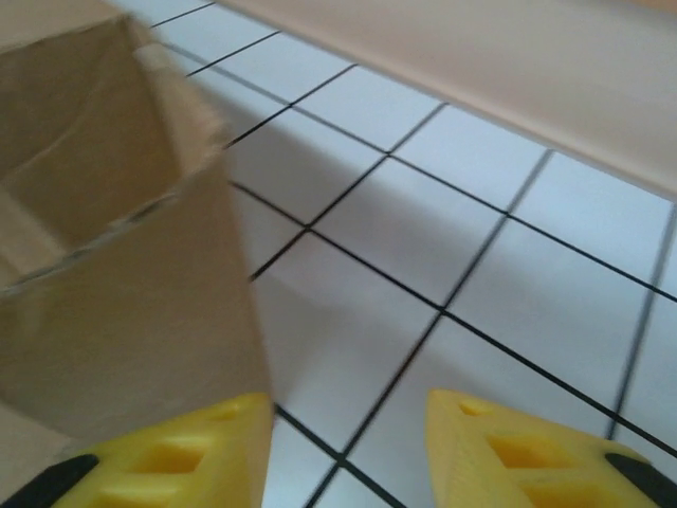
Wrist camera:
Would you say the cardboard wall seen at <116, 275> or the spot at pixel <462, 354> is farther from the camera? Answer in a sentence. Of the cardboard wall seen at <116, 275> and the spot at pixel <462, 354>, the one farther from the camera is the spot at pixel <462, 354>.
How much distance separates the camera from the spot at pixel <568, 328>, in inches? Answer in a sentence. Looking through the camera, the spot at pixel <568, 328> is about 9.4 in away.
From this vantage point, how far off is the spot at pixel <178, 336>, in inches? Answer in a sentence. Seen from the camera, the spot at pixel <178, 336> lies at a depth of 4.1 in.
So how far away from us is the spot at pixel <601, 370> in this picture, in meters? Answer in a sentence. The spot at pixel <601, 370> appears at a camera distance of 0.225 m.
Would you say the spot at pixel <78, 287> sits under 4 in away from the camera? Yes
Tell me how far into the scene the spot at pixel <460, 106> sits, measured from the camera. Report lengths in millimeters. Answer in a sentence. From the viewpoint of this photo, the spot at pixel <460, 106> is 377 mm away.
